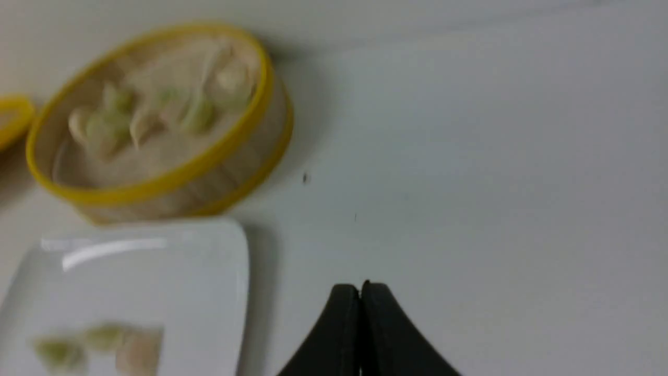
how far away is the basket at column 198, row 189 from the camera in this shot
Around 40.7 centimeters.

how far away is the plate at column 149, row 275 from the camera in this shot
Around 40.2 centimeters.

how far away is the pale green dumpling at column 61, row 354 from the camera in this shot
Around 38.4 centimeters.

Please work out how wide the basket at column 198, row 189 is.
Around 21.9 centimeters.

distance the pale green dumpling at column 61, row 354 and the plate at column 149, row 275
Around 9.0 centimeters.

